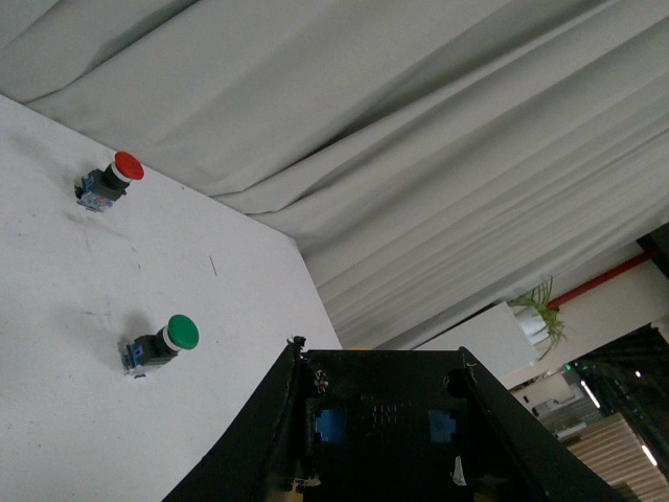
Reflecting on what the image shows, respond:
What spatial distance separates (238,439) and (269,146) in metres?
0.662

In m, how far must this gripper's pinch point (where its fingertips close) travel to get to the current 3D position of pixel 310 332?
0.787

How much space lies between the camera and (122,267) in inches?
19.23

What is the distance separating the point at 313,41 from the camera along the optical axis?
541 millimetres

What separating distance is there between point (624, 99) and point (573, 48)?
347mm

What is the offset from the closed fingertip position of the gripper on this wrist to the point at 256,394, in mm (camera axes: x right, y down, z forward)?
(-24, 4, -24)

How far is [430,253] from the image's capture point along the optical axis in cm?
121.2

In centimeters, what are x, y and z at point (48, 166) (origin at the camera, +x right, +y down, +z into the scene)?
(-32.5, -10.2, 46.9)

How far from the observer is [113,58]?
459 millimetres

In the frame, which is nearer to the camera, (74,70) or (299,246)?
(74,70)

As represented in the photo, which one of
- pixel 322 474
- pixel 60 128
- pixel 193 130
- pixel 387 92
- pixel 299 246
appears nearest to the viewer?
pixel 322 474

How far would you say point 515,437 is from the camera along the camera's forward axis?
6.8 cm

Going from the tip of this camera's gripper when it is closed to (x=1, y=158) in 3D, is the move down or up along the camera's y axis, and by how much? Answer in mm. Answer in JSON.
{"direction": "up", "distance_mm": 121}

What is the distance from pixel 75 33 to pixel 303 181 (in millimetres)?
431

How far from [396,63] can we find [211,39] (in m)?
0.280

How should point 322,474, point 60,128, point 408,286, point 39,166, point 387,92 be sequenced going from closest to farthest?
point 322,474 < point 39,166 < point 60,128 < point 387,92 < point 408,286

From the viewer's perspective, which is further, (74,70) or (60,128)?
(60,128)

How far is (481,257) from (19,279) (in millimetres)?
1270

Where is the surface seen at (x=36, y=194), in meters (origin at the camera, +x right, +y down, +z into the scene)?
(-0.315, -0.066, 0.435)

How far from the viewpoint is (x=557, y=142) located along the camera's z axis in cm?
99.6

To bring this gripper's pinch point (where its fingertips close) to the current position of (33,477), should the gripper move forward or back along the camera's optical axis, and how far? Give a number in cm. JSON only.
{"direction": "forward", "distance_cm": 20.1}

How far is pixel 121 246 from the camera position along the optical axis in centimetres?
50.4

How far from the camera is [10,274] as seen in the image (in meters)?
0.366

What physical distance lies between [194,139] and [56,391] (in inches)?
15.58

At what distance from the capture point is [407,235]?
1.098m

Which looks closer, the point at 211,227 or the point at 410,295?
the point at 211,227

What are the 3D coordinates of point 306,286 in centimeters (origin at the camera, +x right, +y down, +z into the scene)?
(-6.8, 6.9, 99.4)
